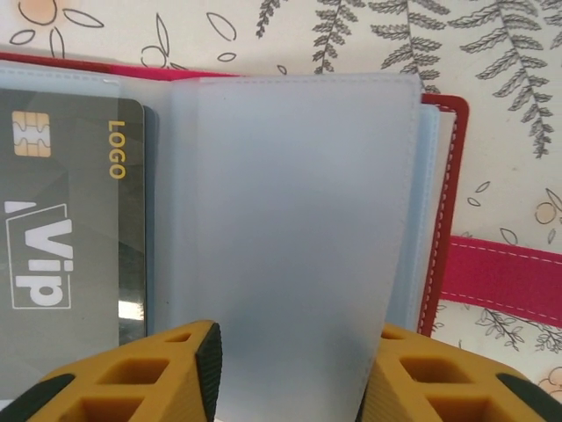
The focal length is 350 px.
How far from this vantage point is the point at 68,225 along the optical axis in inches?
3.68

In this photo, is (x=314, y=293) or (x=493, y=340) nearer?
(x=314, y=293)

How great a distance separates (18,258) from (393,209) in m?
0.098

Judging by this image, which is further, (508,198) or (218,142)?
(508,198)

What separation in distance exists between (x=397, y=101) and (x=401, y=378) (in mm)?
52

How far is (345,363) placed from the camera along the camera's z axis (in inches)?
3.13

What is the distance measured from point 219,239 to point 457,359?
2.32 inches

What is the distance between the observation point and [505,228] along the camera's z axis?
0.372 feet

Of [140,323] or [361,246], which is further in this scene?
[140,323]

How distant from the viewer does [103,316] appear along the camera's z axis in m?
0.099

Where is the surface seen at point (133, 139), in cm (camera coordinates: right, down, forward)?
(-3.9, -1.9, 9.1)

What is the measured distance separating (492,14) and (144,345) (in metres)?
0.130

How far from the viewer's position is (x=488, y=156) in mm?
109

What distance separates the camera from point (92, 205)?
0.306 ft

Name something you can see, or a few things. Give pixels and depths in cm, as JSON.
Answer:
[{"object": "bench", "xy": [491, 54], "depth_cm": 10.3}, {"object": "open wallet", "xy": [443, 220], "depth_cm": 10.9}]

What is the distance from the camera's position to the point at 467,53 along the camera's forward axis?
0.103 meters

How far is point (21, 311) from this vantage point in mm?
96

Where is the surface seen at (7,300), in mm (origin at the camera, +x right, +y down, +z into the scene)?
(-76, 25, 95)
